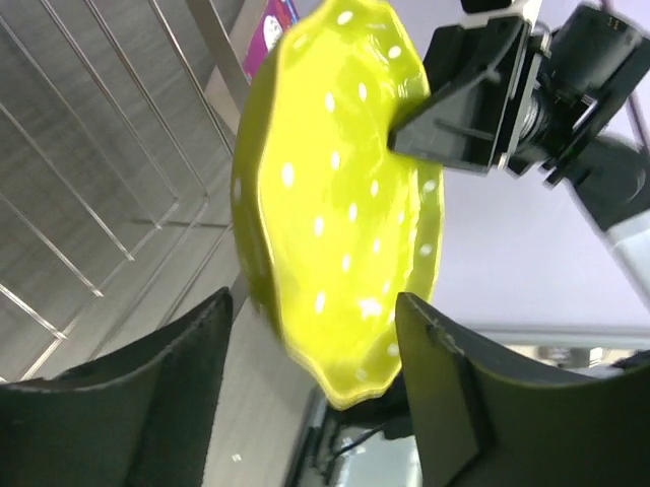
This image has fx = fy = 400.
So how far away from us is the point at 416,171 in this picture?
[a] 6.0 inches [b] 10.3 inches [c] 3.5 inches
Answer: [b]
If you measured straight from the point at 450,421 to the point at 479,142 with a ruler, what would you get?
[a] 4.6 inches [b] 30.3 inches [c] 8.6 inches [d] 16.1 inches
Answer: [c]
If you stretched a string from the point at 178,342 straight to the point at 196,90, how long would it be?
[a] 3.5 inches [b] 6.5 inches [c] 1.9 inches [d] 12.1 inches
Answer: [d]
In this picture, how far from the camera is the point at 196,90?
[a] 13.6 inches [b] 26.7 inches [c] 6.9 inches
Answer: [a]
